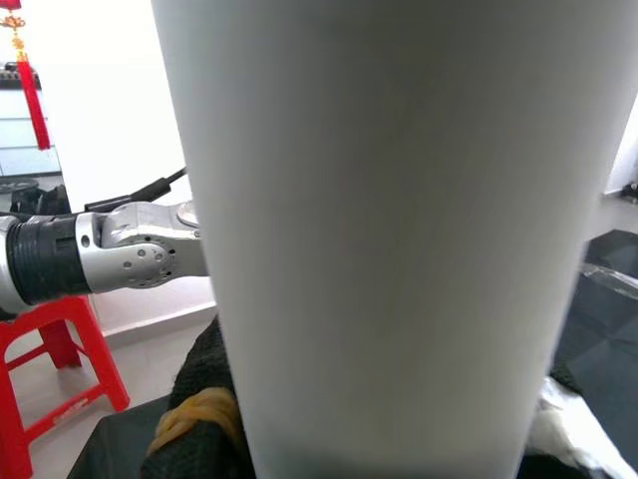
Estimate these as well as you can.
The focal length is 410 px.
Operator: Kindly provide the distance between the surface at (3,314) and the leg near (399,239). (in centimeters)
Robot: 28.4 cm
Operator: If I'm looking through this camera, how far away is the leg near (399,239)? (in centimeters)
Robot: 4.8 cm
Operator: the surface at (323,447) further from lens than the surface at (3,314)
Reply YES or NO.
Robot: NO
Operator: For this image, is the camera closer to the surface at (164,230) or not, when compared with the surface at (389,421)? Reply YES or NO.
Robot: NO
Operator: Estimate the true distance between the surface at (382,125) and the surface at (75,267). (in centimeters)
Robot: 25.9 cm
